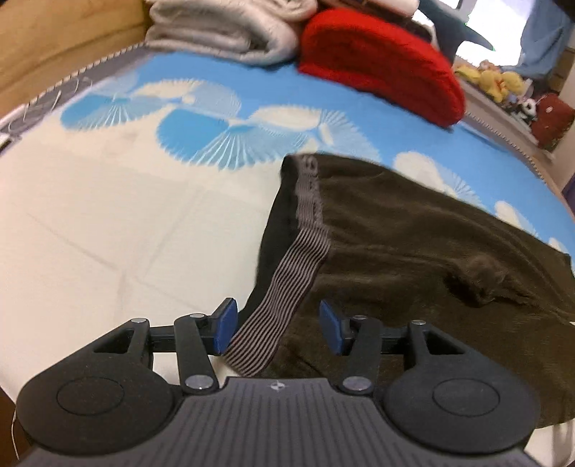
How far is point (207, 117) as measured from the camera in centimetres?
47.7

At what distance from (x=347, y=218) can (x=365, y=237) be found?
3.4 centimetres

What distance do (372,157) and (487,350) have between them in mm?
411

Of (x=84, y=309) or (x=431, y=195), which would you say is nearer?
(x=84, y=309)

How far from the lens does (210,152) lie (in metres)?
0.41

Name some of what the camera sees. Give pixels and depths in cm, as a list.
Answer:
- bed (107,215): 29.8 cm
- red cushion (381,68): 66.7 cm
- striped waistband (287,287): 25.8 cm

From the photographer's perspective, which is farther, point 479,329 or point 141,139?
point 141,139

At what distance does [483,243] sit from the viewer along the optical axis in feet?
1.26

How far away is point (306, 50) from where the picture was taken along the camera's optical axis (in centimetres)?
68.5

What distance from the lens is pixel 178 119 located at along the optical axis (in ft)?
1.50

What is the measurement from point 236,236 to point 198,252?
0.165 ft

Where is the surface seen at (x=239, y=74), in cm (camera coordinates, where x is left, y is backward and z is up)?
(11.8, -66.1, 47.3)

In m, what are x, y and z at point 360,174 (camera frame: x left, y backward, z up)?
(-0.126, -0.404, 0.103)

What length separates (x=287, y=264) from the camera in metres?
0.27

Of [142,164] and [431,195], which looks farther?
[431,195]

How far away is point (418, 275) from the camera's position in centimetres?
28.4

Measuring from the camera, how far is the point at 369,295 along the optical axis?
264 mm

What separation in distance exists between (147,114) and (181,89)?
0.14 metres
